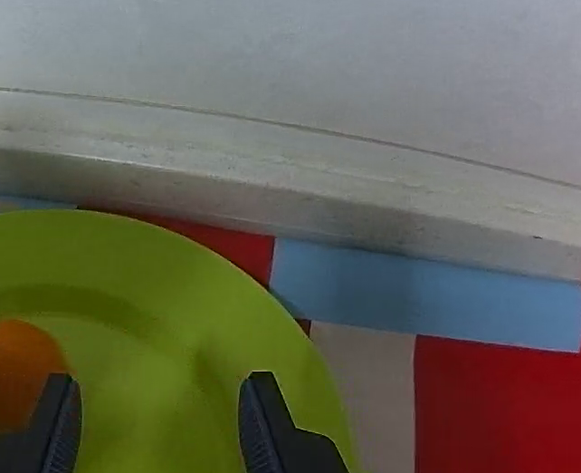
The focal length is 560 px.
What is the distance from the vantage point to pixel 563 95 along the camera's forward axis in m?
0.195

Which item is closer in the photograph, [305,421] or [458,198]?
[305,421]

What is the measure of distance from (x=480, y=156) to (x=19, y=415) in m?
0.198

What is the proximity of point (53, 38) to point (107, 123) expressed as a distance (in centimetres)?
4.2

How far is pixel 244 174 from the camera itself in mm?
218

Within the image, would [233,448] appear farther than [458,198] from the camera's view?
No

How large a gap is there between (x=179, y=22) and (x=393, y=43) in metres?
0.075

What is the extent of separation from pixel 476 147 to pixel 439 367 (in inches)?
3.56

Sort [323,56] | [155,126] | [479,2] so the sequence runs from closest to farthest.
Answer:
[479,2], [323,56], [155,126]

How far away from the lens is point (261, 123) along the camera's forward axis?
8.44 inches

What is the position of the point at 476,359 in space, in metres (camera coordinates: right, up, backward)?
(0.083, -0.052, -0.230)

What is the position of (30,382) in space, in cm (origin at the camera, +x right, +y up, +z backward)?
(-8.0, -4.7, -15.7)

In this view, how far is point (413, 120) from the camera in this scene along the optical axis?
0.691 feet

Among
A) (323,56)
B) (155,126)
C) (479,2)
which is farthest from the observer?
(155,126)

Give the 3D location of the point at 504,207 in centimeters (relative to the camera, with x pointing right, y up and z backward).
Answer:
(9.4, 1.2, -23.1)

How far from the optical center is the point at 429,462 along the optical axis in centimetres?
20.0

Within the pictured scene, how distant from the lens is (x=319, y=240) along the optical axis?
0.770 feet

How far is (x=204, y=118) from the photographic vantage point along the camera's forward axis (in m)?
0.212

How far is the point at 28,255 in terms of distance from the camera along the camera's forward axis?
0.203m

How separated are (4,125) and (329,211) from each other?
14.1cm

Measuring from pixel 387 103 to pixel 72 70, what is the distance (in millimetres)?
121

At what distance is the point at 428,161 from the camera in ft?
0.734

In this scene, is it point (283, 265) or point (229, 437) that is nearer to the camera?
point (229, 437)
